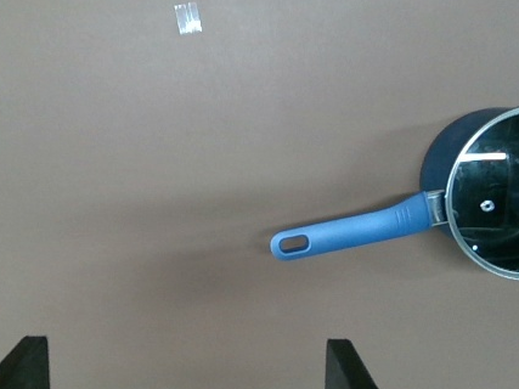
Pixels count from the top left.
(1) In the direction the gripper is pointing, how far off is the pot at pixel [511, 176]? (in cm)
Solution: 28.1cm in the pointing direction.
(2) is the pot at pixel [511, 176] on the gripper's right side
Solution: Yes
